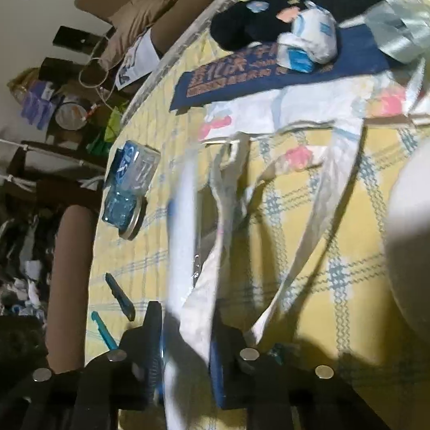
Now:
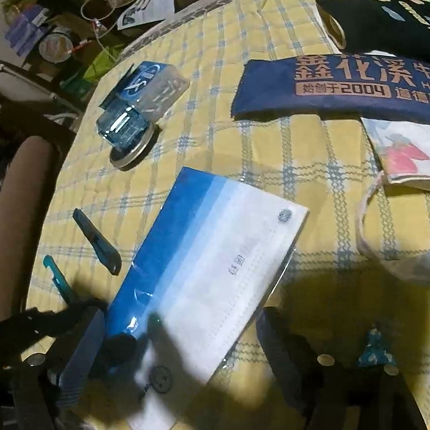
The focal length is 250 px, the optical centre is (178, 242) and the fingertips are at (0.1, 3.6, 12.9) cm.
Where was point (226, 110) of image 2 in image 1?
[179, 180]
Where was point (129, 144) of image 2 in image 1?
[124, 221]
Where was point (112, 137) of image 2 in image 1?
[111, 220]
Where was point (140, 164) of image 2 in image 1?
[138, 234]
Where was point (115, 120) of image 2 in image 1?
[111, 205]
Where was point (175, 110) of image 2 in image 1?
[153, 184]
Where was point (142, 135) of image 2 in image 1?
[133, 212]
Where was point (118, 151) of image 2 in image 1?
[119, 228]
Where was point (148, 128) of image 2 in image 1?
[136, 205]
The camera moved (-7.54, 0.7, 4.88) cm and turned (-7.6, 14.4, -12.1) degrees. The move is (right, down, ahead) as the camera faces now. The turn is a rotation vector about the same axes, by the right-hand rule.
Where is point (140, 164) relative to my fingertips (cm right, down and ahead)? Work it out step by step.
Same point in image 1: (138, 234)
Lens distortion: small
Without the rotation = (138, 234) rotated by (7.6, -14.4, 12.1) degrees = (75, 183)
Parallax in x = 75 - 140 = -65 px
Pixels from centre = 75 - 178 = -103 px
Depth = (focal length * move right - pixels from centre * move ahead) / parallax = (250 * (-7.54) - (-103) * 4.88) / (-65) = (-1885 - (-502.64)) / (-65) = -1382.36 / (-65) = 21.3 cm
Right of the camera: about -3.4 cm
Down from the camera: about -7.0 cm
Offset = (right, down, depth) - fingertips = (-3.4, -7.0, 21.3) - (0.1, 3.6, 12.9) = (-3.5, -10.6, 8.4) cm
Between the fingers? no
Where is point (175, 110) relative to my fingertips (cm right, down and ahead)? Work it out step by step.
Same point in image 1: (153, 184)
Lens distortion: large, but it mostly cancels out here
Without the rotation = (153, 184) rotated by (7.6, -14.4, 12.1) degrees = (102, 132)
Parallax in x = 102 - 175 = -73 px
Pixels from centre = 102 - 178 = -76 px
Depth = (focal length * move right - pixels from centre * move ahead) / parallax = (250 * (-7.54) - (-76) * 4.88) / (-73) = (-1885 - (-370.88)) / (-73) = -1514.12 / (-73) = 20.7 cm
Right of the camera: about -0.3 cm
Down from the camera: about -12.1 cm
Offset = (right, down, depth) - fingertips = (-0.3, -12.1, 20.7) - (0.1, 3.6, 12.9) = (-0.4, -15.7, 7.8) cm
Between the fingers? no
